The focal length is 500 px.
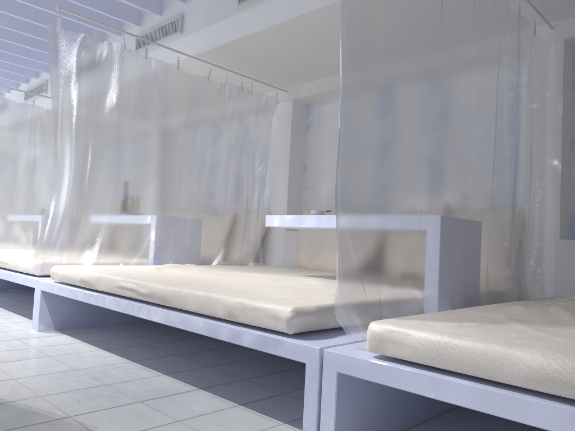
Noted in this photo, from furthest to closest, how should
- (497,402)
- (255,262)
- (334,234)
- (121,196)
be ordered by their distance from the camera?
(255,262) → (334,234) → (121,196) → (497,402)

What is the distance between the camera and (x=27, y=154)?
5.00 metres

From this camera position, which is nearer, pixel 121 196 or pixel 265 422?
pixel 265 422

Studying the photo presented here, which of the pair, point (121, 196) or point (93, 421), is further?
point (121, 196)

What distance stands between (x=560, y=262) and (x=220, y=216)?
242 centimetres

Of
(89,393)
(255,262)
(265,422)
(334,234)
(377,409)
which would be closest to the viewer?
(377,409)

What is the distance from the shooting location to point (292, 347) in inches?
59.9

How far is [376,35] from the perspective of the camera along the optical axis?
163cm

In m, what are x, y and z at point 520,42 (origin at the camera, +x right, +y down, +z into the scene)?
(1.21, -0.90, 2.59)

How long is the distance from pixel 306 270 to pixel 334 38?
1654 mm

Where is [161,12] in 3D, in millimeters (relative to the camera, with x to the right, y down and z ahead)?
(-1060, -1715, 4206)

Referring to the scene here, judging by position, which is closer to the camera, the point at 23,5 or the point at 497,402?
the point at 497,402

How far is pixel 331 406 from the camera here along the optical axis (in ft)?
4.61

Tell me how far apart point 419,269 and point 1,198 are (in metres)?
4.40

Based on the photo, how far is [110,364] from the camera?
229cm

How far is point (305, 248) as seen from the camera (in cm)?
404

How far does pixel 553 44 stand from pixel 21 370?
331cm

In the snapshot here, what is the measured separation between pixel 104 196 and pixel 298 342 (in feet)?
7.24

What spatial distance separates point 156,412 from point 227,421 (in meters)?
0.25

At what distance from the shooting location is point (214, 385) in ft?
6.72

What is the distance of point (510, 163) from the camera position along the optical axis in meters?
2.52

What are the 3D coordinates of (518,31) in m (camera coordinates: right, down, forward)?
(1.20, -0.96, 2.59)

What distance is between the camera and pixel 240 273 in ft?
9.76
